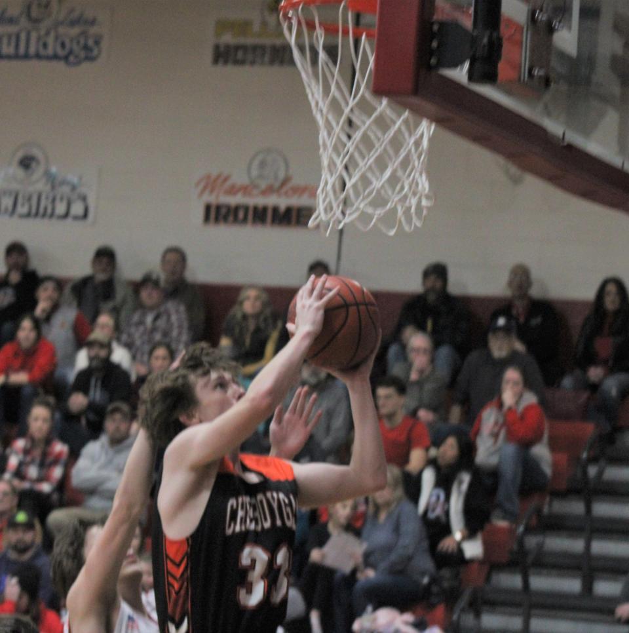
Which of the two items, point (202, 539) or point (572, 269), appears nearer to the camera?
point (202, 539)

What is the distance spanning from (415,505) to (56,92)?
33.0ft

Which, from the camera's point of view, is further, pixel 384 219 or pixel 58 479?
pixel 384 219

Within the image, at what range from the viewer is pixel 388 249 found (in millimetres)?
22641

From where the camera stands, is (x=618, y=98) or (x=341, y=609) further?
(x=341, y=609)

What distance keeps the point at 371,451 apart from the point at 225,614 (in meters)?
0.79

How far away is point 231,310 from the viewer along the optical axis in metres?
20.2

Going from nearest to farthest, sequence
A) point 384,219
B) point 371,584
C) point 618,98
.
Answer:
point 618,98 < point 371,584 < point 384,219

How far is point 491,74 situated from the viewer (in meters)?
7.36

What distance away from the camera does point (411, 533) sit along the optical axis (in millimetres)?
15242

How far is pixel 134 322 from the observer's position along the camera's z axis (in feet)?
69.9

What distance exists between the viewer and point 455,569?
15547 millimetres

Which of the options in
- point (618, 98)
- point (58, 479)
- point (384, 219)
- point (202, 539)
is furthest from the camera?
point (384, 219)

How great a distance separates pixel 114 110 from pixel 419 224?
1560 centimetres

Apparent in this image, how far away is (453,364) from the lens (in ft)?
63.9

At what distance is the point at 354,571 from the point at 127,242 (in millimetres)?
9254

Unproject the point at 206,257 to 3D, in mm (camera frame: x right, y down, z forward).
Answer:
(-1020, -552, 23703)

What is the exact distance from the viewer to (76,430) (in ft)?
62.0

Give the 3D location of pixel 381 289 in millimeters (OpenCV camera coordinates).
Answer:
(596, -238, 22594)

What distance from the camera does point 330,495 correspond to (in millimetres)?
7129

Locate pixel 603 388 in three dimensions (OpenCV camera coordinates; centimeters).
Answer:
(212, 53, 1845)

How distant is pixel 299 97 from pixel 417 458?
25.3 feet

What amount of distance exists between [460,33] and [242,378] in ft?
38.4
